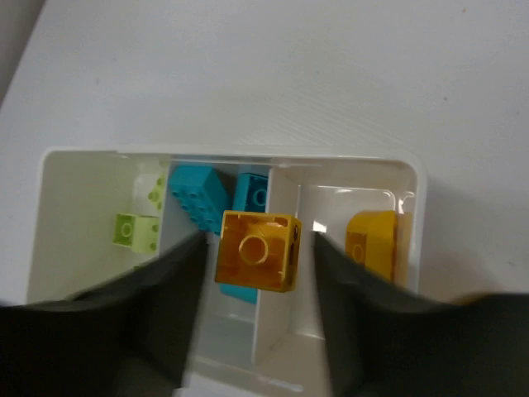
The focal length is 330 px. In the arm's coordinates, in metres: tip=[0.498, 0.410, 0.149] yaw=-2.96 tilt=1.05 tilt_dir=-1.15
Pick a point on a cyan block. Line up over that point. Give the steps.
Cyan block: pixel (195, 185)
Going straight down, the gripper lands at: (261, 237)
Gap right in the picture ≈ -0.076 m
Gap up in the picture ≈ 0.036 m
Picture right, in the arm's axes = (cos(yaw), sin(yaw)) = (cos(-2.96), sin(-2.96)) = (-0.984, -0.181)
Picture up, in the arm's axes = (-sin(yaw), cos(yaw)) = (0.181, -0.984)
Move = gap right · picture right + gap up · picture up = -0.076 · (-0.984, -0.181) + 0.036 · (0.181, -0.984) = (0.081, -0.022) m
Goal = tip + move = (0.498, 0.410) + (0.081, -0.022) = (0.579, 0.388) m
Distance to move = √(0.081² + (-0.022)²) = 0.084 m
Lined up already (within 0.02 m)? 0.084 ≥ 0.02, so no
